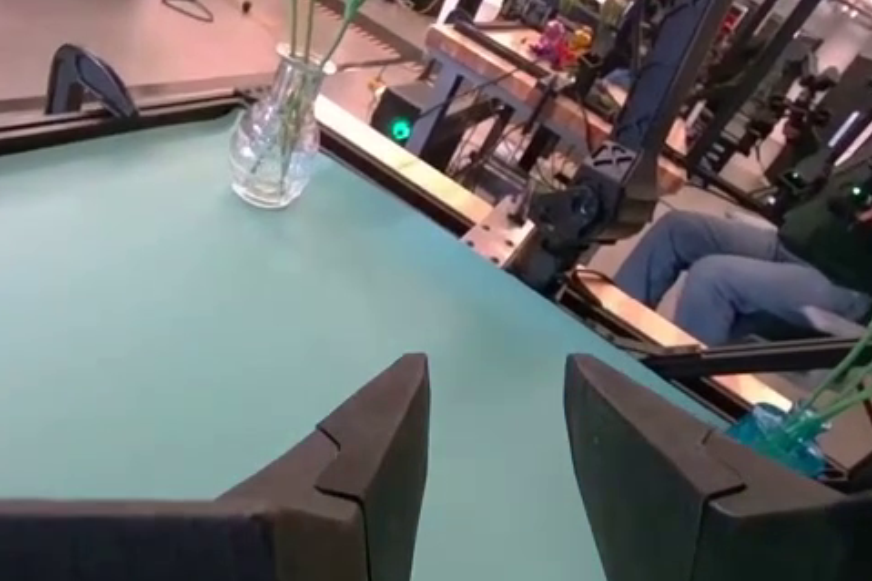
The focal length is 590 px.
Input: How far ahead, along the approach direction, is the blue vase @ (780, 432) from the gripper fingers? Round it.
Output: 29 centimeters more.
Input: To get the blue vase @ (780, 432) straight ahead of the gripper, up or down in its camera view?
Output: I'd say down.
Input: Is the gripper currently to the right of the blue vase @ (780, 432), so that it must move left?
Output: No
